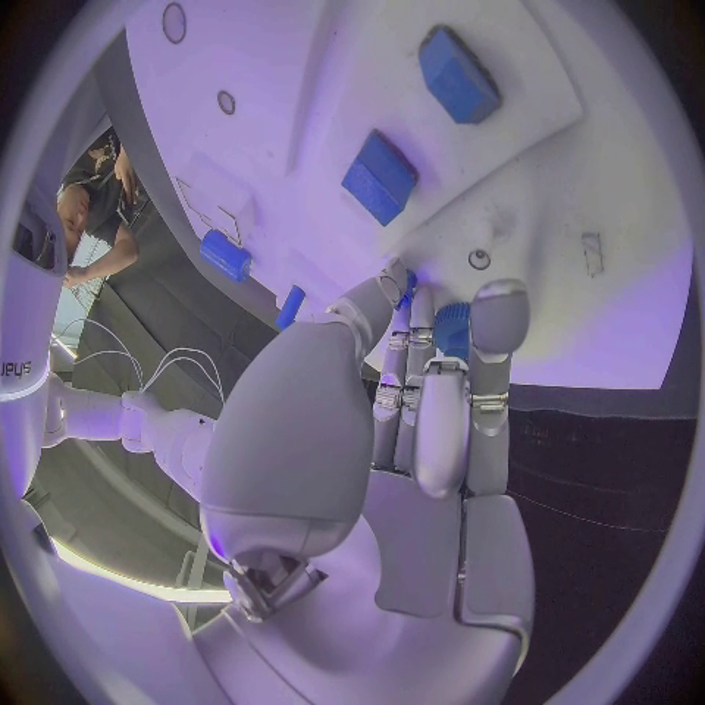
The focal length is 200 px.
Which is farther from the spot the photo was taken from, the spot at (260, 268) or the spot at (187, 360)?
=> The spot at (187, 360)
How far back from the lens is the spot at (222, 369)?
=> Around 109.0 cm
Need depth of the spot at (210, 310) from the camera.
=> Around 108.4 cm
Which of these two is further from the camera: the spot at (262, 175), the spot at (290, 240)?
=> The spot at (290, 240)
At what distance from the camera does the spot at (409, 218) appear?
=> Around 8.0 cm
I want to know how far the spot at (260, 268) is from the spot at (210, 310).
=> Around 119.1 cm
